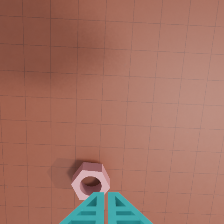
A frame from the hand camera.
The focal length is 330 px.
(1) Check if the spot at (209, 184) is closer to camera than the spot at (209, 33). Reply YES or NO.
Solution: NO.
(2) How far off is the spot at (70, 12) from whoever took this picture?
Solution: Roughly 22.7 centimetres.
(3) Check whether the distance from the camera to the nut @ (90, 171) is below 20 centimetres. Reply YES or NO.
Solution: NO.
